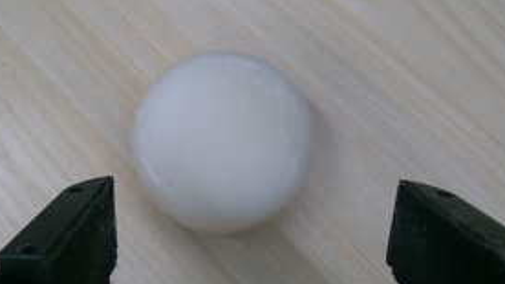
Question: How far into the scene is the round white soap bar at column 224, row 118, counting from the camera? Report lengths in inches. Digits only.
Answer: 5.3

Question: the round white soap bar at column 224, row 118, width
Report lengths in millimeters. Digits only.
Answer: 60

